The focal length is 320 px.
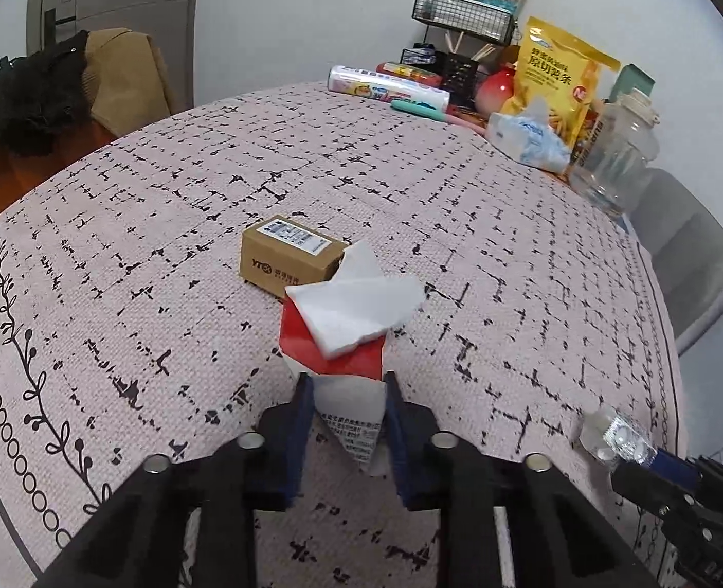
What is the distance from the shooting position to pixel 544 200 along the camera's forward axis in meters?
0.339

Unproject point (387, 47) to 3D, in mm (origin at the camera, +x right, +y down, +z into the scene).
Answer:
(99, -805, 801)

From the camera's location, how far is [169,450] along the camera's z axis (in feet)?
0.320

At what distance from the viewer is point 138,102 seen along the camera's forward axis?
0.363 meters

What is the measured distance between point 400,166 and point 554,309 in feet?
0.630

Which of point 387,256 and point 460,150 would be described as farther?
point 460,150

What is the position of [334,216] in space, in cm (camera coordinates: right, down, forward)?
(-1.8, -5.3, 21.3)

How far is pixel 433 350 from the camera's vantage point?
0.157 meters

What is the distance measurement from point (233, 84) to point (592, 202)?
150.3 cm

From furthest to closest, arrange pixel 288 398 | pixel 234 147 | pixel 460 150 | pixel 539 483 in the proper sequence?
pixel 460 150 > pixel 234 147 > pixel 288 398 > pixel 539 483

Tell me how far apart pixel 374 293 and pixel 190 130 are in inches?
12.11

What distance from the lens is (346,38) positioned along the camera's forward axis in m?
0.836

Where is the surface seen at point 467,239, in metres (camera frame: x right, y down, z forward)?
(0.081, -0.042, 0.231)

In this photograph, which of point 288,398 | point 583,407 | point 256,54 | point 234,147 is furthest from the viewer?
point 256,54

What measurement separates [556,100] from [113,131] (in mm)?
807

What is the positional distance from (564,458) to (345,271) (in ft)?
0.500

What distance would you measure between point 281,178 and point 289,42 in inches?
45.34

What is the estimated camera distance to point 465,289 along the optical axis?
192 mm

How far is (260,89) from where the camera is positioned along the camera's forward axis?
112.6 centimetres

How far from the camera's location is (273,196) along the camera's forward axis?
21.8 cm

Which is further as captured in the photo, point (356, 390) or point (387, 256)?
point (387, 256)

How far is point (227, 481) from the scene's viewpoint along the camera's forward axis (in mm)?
58

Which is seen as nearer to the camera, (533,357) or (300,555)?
(300,555)
